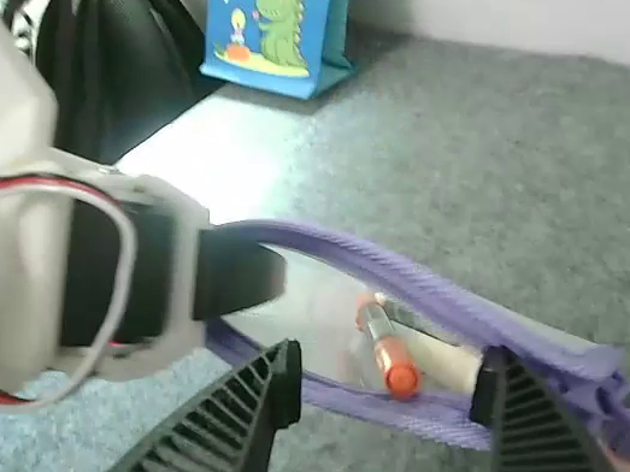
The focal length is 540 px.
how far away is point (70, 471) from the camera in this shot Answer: about 36.0 cm
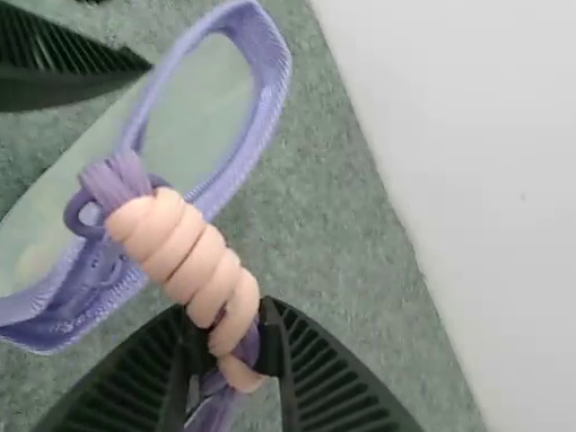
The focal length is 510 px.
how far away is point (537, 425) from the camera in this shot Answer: about 55.6 cm
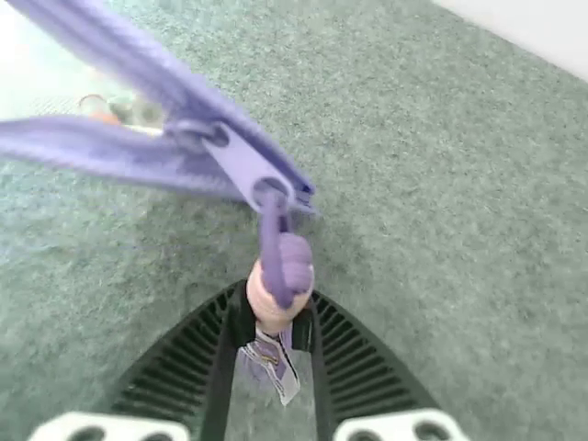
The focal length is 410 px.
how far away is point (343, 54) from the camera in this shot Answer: about 36.4 cm
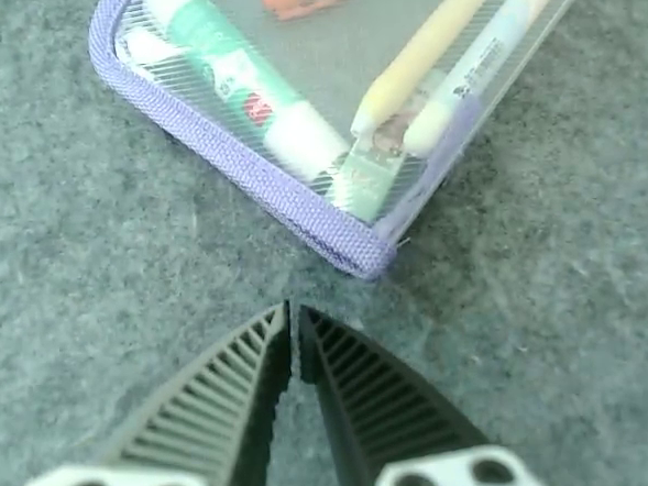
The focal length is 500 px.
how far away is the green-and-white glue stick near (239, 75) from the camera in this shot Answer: about 15.3 cm
